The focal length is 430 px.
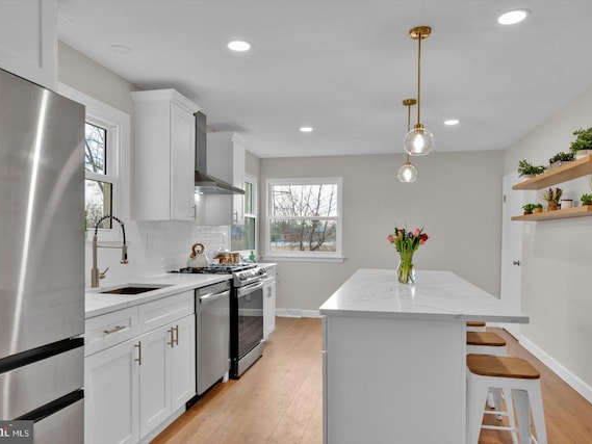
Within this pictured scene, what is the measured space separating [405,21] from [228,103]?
1950 millimetres

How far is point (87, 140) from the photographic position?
3.02m

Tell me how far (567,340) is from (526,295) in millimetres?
1145

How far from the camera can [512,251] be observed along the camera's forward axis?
215 inches

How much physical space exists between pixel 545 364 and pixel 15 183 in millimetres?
4667

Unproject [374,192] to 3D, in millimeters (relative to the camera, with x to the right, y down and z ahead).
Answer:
(1152, -430, 6371)

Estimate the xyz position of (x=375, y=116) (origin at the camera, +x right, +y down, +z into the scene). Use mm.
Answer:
(802, -1066, 4378)

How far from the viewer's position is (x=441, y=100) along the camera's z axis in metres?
3.82

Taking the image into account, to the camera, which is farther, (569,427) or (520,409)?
(569,427)

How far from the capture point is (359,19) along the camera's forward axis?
7.85 ft

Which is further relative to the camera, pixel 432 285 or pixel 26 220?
pixel 432 285

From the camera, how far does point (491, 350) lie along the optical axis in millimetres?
2637

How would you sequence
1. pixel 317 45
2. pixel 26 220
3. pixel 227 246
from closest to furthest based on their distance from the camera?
pixel 26 220 < pixel 317 45 < pixel 227 246

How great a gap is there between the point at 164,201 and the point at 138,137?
0.55 metres

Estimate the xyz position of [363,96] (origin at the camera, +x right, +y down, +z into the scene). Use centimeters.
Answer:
(58, -109, 373)

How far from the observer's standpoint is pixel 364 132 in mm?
5038

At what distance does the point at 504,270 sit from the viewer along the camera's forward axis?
230 inches

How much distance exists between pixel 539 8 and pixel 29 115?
2433 millimetres

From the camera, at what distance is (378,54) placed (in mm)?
2867

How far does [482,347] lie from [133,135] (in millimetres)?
2918

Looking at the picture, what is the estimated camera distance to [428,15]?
234 cm

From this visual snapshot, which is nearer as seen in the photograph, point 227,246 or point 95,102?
point 95,102

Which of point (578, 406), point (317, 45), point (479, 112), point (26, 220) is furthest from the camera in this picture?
point (479, 112)
